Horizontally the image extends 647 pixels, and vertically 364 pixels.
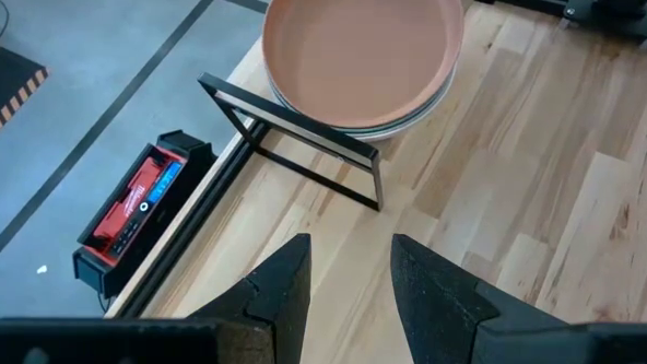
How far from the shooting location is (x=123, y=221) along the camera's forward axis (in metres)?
1.02

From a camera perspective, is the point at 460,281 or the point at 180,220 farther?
the point at 180,220

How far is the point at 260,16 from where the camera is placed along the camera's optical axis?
1844mm

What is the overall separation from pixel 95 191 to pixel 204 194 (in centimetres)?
136.6

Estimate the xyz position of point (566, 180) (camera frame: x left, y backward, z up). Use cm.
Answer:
(-30.6, -44.2, 0.1)

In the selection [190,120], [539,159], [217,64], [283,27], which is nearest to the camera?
[283,27]

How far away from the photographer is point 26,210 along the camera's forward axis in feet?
5.20

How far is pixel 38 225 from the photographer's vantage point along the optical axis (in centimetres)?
154.1

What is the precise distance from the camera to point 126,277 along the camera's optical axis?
3.369ft

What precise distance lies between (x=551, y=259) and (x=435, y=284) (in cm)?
41.9

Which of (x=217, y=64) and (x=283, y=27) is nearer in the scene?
(x=283, y=27)

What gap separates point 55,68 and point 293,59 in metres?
2.19

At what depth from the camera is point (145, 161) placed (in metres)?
1.06

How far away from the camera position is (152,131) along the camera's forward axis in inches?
64.98

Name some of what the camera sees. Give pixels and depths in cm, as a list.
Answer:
- peach plate [360, 49]: 35.1 cm
- black shelf post [300, 165]: 50.8 cm

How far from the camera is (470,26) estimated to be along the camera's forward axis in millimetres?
561

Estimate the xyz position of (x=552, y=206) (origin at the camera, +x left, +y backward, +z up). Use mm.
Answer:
(-282, -431, -31)

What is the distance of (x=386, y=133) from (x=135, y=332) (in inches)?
11.71
